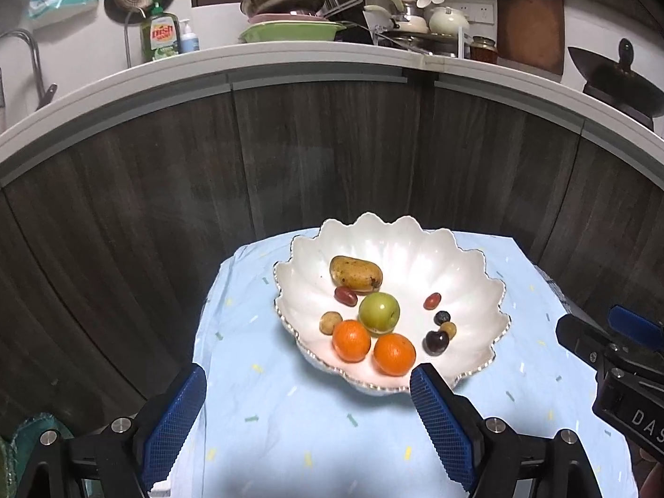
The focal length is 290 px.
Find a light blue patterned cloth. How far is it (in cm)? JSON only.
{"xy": [299, 477], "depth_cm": 22.5}
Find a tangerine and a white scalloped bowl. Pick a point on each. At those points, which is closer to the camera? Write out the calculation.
Tangerine: pixel (393, 349), depth ≈ 27.5 cm
White scalloped bowl: pixel (419, 262), depth ≈ 40.3 cm
Comparison: 27.5 < 40.3
Closer: tangerine
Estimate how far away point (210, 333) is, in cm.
34.2
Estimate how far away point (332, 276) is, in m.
0.389
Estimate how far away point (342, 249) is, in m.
0.410
